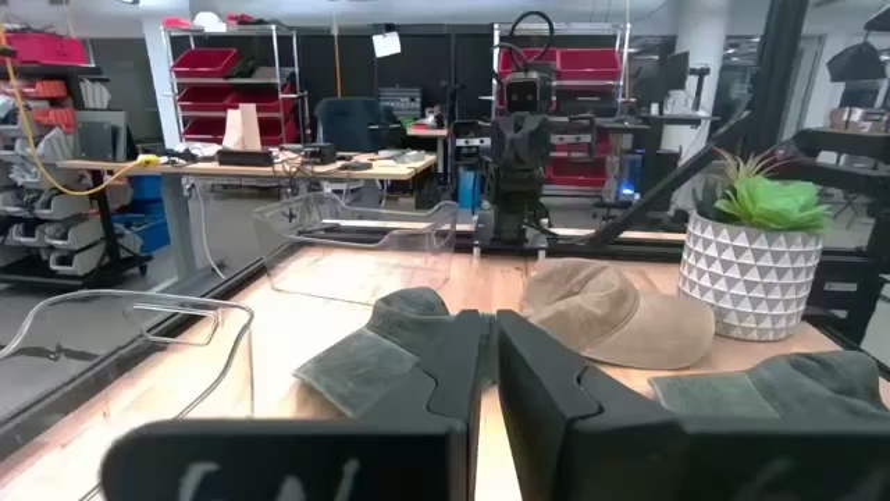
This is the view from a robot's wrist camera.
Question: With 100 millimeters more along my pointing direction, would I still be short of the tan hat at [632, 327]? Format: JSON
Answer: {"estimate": true}

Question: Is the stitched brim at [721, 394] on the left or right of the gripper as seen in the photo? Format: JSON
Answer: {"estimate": "right"}

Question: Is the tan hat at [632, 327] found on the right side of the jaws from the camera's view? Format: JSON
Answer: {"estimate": true}

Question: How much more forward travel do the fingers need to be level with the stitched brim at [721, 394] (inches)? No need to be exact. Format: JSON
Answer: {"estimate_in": 8}

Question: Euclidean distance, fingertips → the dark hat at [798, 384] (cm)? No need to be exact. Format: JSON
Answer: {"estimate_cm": 38}

